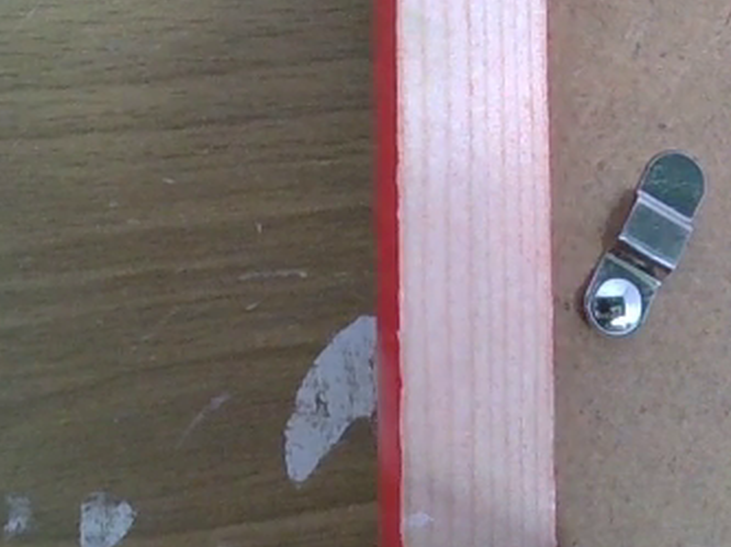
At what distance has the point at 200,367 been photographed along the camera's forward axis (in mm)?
129

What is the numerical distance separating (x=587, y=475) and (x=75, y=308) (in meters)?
0.079

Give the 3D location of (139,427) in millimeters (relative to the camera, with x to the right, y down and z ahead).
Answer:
(-32, 22, 128)

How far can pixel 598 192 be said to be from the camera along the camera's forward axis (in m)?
0.128

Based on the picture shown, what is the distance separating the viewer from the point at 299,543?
0.128 m

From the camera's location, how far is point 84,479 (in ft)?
0.419

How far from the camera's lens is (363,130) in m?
0.132

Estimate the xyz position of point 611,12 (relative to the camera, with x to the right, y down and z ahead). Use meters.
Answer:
(0.038, -0.040, 0.130)

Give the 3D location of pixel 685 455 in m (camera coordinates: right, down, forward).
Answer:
(0.049, 0.028, 0.127)

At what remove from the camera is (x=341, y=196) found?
0.132 metres

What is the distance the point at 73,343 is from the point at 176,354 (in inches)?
0.57

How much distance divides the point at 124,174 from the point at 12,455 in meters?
0.043

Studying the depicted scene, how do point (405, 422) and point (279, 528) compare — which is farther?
point (279, 528)

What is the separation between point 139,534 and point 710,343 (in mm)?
90

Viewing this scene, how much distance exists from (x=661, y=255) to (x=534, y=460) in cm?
5.2

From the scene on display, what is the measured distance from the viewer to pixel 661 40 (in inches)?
5.13

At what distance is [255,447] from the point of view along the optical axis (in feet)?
0.423

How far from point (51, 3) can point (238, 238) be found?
4.3 centimetres

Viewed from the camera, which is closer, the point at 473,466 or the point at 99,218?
the point at 473,466

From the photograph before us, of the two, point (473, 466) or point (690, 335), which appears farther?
point (690, 335)

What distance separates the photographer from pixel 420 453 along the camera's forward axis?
0.083 m
